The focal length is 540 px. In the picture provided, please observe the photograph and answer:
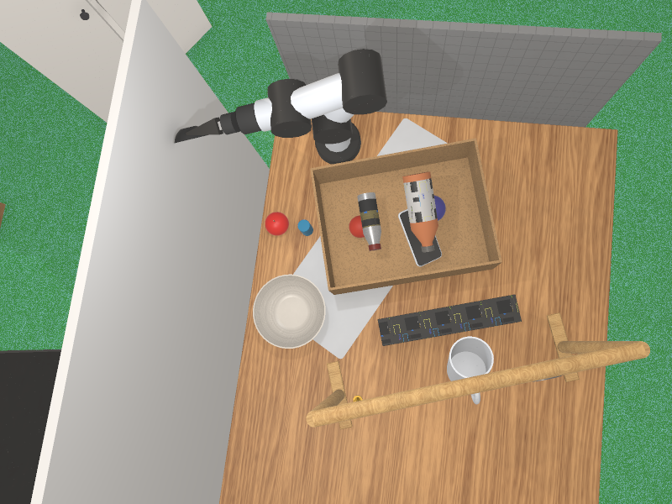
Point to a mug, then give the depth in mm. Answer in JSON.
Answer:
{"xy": [469, 360], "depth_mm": 1092}

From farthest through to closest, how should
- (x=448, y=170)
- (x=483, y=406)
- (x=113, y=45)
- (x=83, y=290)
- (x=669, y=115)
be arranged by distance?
1. (x=669, y=115)
2. (x=113, y=45)
3. (x=448, y=170)
4. (x=483, y=406)
5. (x=83, y=290)

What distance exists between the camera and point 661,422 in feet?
6.338

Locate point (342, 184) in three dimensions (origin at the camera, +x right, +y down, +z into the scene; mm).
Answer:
(16, -177, 1406)

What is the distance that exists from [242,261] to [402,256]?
73.9 centimetres

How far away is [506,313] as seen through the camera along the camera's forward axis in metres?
1.125

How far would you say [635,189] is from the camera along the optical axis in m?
2.075

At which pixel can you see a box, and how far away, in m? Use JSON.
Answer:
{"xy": [449, 320], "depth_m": 1.135}

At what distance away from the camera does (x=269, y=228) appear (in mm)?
1361

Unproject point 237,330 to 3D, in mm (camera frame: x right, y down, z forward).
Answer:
(-355, 282, 1932)

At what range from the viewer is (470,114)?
1.675 metres

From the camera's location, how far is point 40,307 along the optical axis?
226.2cm

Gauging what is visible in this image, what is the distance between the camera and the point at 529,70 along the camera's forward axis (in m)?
1.376

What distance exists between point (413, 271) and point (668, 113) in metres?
1.468

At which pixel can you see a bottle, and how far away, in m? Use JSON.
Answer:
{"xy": [422, 208], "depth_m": 1.235}

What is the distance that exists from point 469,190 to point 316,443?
737 mm

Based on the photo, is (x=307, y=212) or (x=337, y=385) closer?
(x=337, y=385)

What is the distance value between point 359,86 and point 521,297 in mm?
649

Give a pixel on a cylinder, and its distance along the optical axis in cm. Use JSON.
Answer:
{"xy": [305, 228], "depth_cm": 134.3}

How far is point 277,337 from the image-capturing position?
1.339 m

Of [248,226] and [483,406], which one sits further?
[248,226]
